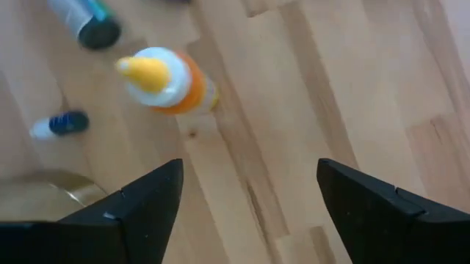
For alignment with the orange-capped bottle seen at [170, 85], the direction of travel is left.
